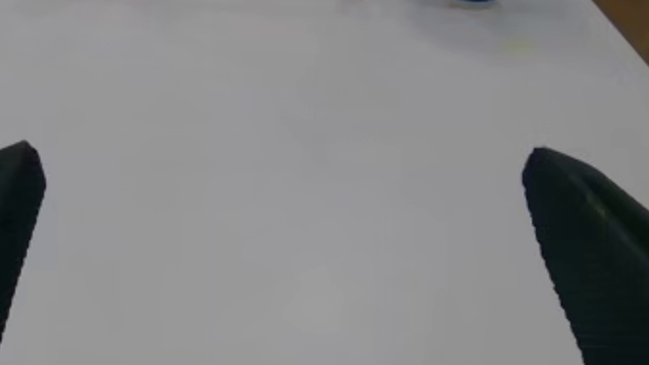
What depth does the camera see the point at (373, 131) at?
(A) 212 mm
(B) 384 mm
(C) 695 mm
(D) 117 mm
B

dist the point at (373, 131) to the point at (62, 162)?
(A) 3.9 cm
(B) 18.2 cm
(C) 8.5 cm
B

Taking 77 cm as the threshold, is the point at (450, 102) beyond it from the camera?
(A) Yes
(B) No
B

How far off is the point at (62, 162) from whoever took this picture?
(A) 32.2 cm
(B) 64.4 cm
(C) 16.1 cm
A

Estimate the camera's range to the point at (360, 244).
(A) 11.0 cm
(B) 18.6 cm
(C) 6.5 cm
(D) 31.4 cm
D

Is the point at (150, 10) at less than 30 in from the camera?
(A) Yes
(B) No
A

